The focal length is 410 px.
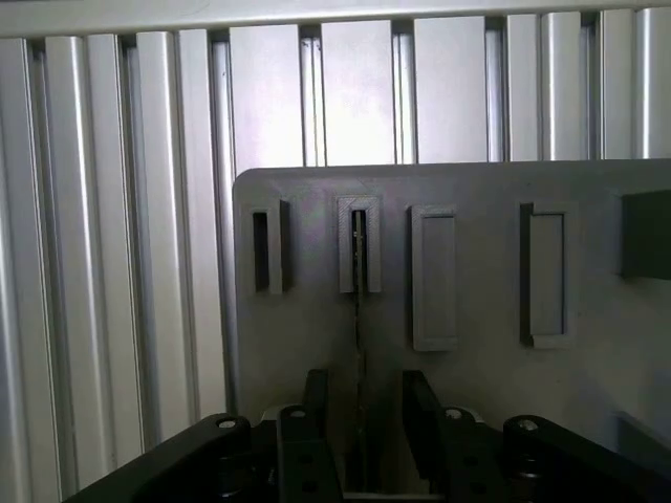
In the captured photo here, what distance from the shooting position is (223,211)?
7.19 inches

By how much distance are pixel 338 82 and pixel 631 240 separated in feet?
0.45

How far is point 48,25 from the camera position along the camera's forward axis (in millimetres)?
179

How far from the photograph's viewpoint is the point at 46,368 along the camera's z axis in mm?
185

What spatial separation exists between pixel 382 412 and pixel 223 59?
0.17 m

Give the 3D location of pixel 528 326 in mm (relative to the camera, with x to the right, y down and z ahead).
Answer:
(79, 29, 168)

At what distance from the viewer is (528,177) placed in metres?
0.17

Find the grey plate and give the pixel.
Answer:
(472,398)

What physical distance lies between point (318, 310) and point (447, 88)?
109 millimetres

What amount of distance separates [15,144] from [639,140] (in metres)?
0.27

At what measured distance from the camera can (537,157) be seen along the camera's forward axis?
17.7 centimetres

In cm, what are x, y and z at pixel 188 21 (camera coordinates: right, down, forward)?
(-6.3, -10.2, 17.7)

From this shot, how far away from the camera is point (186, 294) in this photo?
0.604 ft

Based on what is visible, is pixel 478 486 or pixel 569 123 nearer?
pixel 478 486

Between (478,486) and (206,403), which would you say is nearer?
(478,486)

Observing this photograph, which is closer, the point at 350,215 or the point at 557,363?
the point at 350,215

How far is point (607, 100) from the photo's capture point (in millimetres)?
175

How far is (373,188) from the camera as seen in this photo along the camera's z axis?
0.17 m
